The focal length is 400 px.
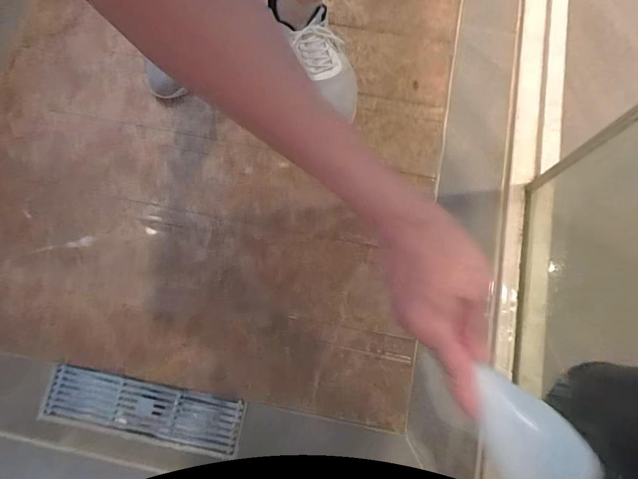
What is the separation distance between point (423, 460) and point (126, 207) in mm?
599

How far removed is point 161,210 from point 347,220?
0.302m

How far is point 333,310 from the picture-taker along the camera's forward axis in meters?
0.618

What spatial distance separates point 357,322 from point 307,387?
0.121 metres

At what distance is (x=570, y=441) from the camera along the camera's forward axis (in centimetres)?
29.0

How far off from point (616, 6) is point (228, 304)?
0.917m

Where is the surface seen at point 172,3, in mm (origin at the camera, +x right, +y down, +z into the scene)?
(-85, -137, 233)

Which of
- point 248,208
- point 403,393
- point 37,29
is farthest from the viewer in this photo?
point 37,29

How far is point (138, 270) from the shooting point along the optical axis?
24.90 inches

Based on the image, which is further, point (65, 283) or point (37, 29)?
point (37, 29)

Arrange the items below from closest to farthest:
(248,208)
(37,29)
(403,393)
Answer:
1. (403,393)
2. (248,208)
3. (37,29)

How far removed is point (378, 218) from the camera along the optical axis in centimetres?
26.7

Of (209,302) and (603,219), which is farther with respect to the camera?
(603,219)

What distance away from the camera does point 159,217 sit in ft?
2.118

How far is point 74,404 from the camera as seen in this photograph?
1.991 ft

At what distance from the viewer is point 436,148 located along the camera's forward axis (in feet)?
2.206

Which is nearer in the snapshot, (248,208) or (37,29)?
(248,208)

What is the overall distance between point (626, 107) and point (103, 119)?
36.30 inches

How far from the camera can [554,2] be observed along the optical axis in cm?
71.3

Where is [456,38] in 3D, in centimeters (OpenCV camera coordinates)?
(25.0, -36.6, 73.3)

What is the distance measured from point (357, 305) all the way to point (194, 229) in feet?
0.939

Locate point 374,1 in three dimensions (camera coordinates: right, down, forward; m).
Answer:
(0.102, -0.435, 0.736)

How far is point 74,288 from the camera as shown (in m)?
0.625
